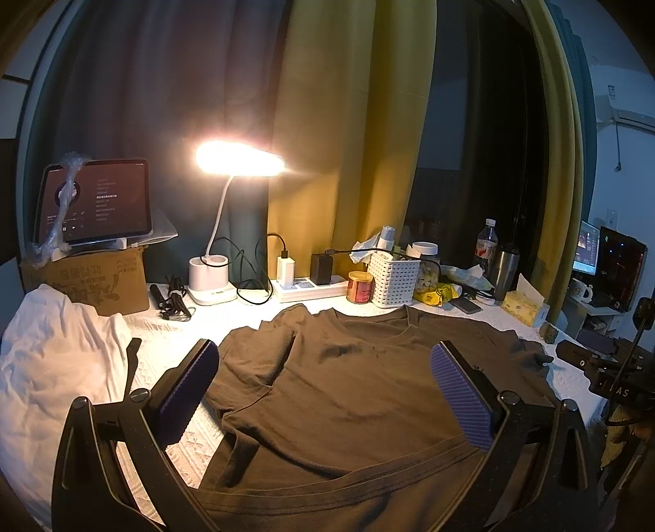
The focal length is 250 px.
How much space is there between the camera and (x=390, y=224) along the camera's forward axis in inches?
22.68

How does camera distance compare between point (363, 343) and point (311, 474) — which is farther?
point (363, 343)

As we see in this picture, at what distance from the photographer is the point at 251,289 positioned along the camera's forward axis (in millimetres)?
579

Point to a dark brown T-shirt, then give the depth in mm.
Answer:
(352, 393), 299 mm

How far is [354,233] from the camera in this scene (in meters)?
0.64

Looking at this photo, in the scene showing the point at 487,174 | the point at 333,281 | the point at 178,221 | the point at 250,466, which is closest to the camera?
the point at 250,466

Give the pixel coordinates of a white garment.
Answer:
(53, 360)

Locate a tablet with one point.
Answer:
(92, 201)

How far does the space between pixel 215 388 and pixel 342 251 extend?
1.364 feet

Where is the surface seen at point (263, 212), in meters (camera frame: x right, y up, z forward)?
(-0.138, 0.122, 0.527)

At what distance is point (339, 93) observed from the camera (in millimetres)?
417

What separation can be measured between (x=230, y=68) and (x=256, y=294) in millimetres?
489

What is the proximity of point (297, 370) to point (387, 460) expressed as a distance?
0.18 metres

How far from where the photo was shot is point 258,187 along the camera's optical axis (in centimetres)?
49.7

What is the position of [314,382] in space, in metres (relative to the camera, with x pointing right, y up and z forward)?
(-0.016, -0.153, 0.309)

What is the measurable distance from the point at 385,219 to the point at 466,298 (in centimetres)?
33.2

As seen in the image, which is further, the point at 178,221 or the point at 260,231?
the point at 260,231

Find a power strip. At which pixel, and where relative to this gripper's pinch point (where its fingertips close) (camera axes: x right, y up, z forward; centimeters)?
(311,287), offset (-3.2, -0.9, 43.9)

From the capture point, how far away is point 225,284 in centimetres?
53.6

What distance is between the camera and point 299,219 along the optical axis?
0.54m

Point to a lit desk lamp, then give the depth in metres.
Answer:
[240,160], 0.357 metres

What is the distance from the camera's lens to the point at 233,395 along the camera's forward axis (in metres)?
0.26
